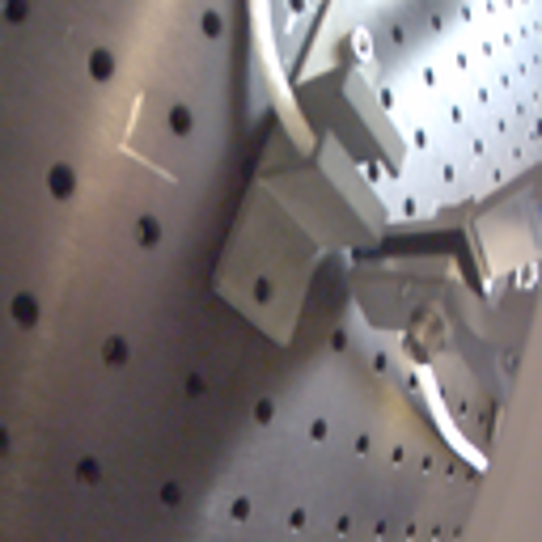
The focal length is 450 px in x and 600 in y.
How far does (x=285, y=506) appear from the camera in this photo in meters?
0.141

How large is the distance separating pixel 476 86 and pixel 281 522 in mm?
187

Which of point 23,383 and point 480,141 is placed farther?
point 480,141

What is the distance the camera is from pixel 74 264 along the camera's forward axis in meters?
0.099

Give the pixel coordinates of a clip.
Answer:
(285,222)

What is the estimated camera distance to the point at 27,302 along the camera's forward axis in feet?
0.329

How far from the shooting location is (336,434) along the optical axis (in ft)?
0.504

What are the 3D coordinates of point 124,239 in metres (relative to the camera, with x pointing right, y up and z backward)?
(-0.038, 0.007, -0.107)

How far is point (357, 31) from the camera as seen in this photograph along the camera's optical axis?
0.471 ft

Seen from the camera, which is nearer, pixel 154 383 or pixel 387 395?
pixel 154 383

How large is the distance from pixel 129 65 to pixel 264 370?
77 mm

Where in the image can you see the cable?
(273,69)

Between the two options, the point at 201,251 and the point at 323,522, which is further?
the point at 323,522

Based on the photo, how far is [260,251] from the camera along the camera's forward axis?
128 mm

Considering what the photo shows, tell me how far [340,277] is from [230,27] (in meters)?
0.072

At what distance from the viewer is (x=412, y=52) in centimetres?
17.7

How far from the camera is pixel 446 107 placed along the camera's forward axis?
0.633 ft

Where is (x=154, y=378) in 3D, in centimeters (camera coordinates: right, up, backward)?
(-3.2, -2.1, -11.3)
